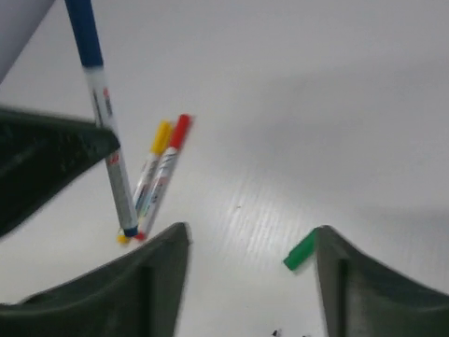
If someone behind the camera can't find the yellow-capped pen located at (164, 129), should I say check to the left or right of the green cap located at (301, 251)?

Left

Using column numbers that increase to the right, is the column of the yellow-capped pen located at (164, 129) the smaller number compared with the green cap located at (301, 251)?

Yes

